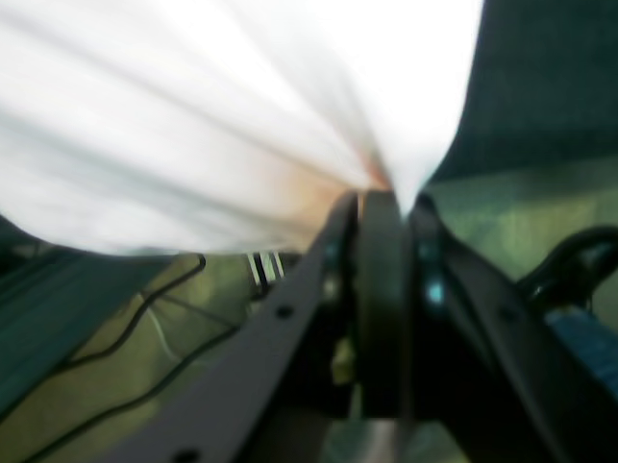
From the surface at (401, 166), how far is the surface at (434, 285) in mm? Roughly is fine. Reply in plain English.
It's about 38 mm.

I need the actual distance from the surface at (596, 117) to the surface at (368, 284), not the on-screen one. Answer in mm. Roughly is fine. Reply in plain English.
They're about 114 mm apart.

The surface at (434, 285) — depth in mm? Roughly is fine. Reply in plain English.
It's roughly 88 mm from the lens.

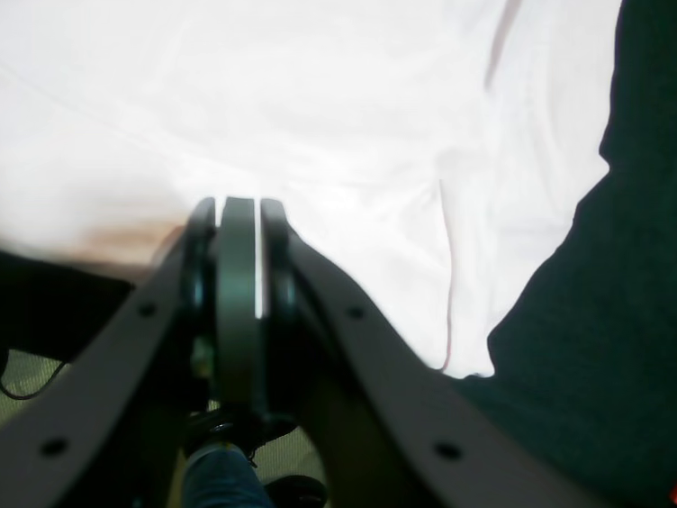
From the surface at (18, 183), how far is the surface at (444, 245) in mm? Roughly is fine. Reply in plain English.
It's about 149 mm.

I need the actual distance from the surface at (544, 390) to the surface at (198, 376), not the on-screen one. Answer in mm. Roughly is fine. Reply in plain English.
They're about 182 mm apart.

The surface at (18, 183) — depth in mm? Roughly is fine. Reply in plain English.
It's roughly 139 mm from the lens.

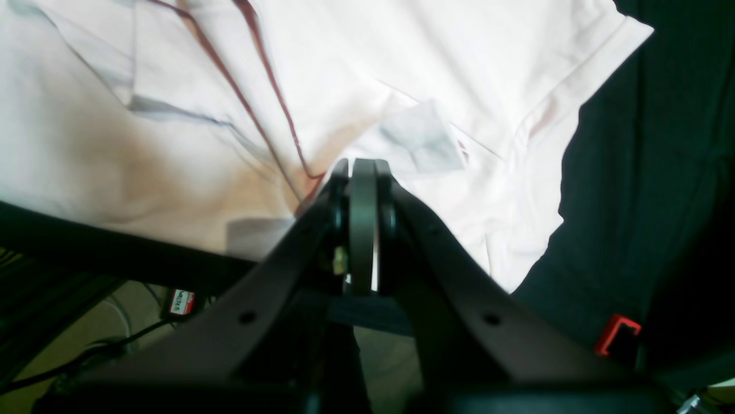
From the surface at (673, 238), how far is the T-shirt located at (173, 85) in mm? Roughly is fine. Reply in plain English.
It's about 408 mm.

I need the actual distance from the surface at (681, 221) to the surface at (440, 79), not the on-screen one. Answer in mm. Roughly is fine. Reply in plain English.
They're about 268 mm apart.

The T-shirt located at (173, 85) — depth in mm? Roughly is fine. Reply in plain English.
It's roughly 169 mm from the lens.

